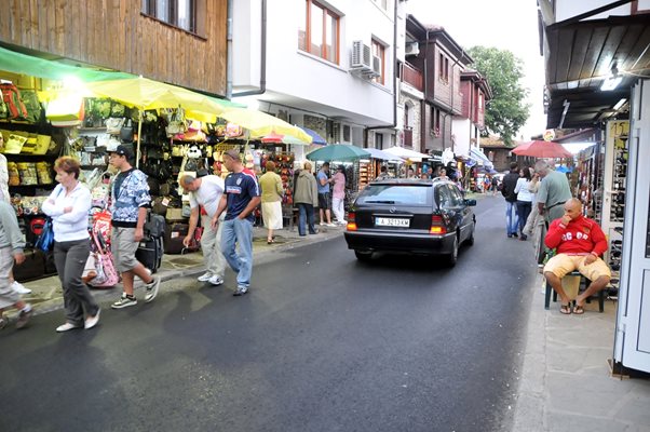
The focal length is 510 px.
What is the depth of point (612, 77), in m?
4.758
